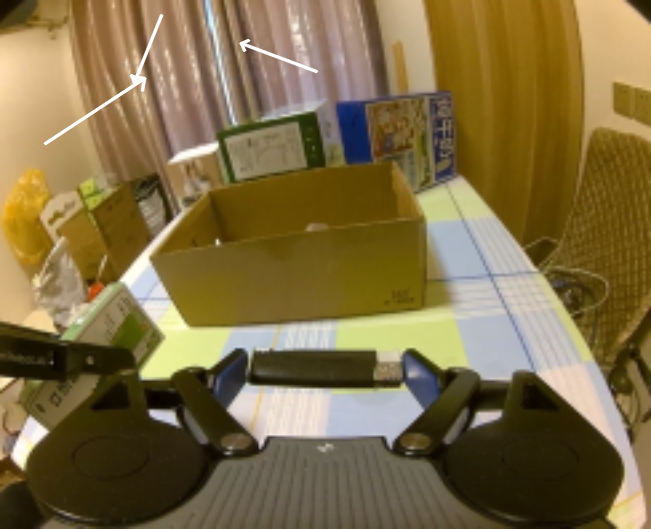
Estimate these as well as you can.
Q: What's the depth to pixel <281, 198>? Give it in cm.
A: 50.7
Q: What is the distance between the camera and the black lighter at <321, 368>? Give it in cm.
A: 13.5
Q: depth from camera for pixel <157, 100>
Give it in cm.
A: 130.5
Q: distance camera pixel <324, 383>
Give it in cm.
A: 13.2
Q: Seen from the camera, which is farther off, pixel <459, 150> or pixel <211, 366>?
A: pixel <459, 150>
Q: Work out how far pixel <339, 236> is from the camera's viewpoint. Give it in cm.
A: 31.0
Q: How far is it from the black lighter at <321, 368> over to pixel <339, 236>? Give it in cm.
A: 19.6
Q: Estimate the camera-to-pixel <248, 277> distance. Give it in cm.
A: 34.9
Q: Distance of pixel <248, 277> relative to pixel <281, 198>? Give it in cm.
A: 20.9
